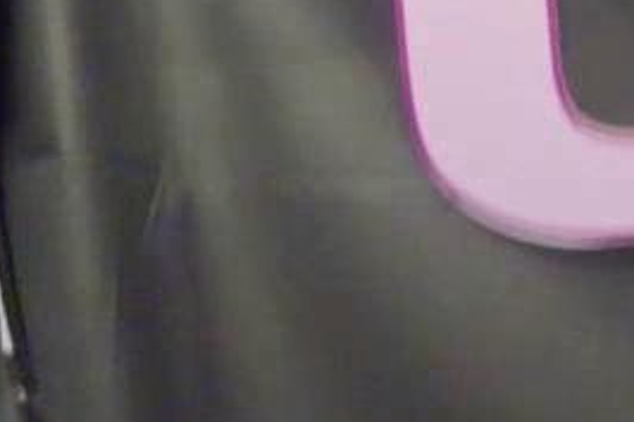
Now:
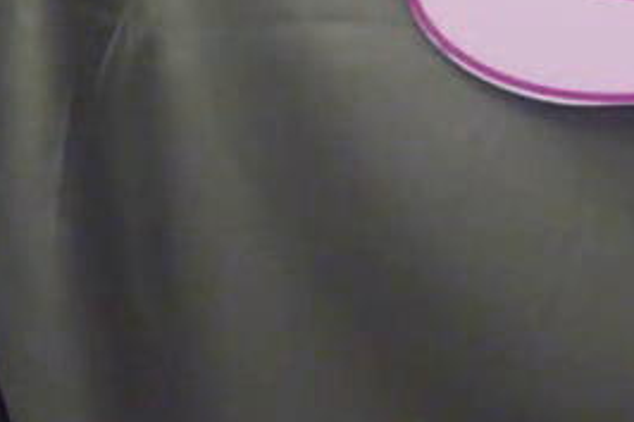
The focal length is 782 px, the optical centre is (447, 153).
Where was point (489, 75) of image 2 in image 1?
[498, 223]
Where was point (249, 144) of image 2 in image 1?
[285, 291]
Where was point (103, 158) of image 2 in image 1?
[155, 310]
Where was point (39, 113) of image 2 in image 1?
[93, 274]
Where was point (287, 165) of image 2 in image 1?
[321, 309]
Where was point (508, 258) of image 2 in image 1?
[526, 384]
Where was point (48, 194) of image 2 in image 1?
[108, 345]
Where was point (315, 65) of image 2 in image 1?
[340, 219]
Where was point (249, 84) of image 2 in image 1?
[280, 238]
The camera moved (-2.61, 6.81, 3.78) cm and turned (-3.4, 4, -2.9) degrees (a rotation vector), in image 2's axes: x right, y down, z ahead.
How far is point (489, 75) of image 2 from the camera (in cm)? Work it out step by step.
Same point in image 1: (498, 223)
Lens distortion: too large to triangulate
Depth by eye ≈ 41.5 cm
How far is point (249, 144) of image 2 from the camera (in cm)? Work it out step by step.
Same point in image 1: (285, 291)
Lens distortion: too large to triangulate
Depth by eye ≈ 41.7 cm
